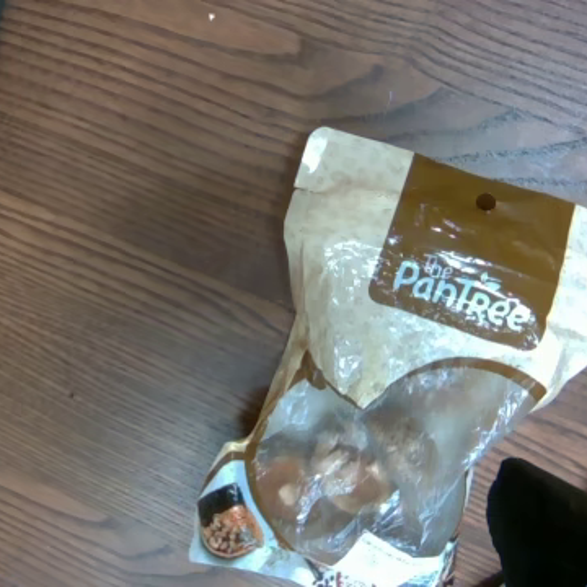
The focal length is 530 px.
fingertips to the Pantree pouch seen at (470, 282) along approach axis = 12.2 cm
the Pantree pouch seen at (470, 282) L/R = Right
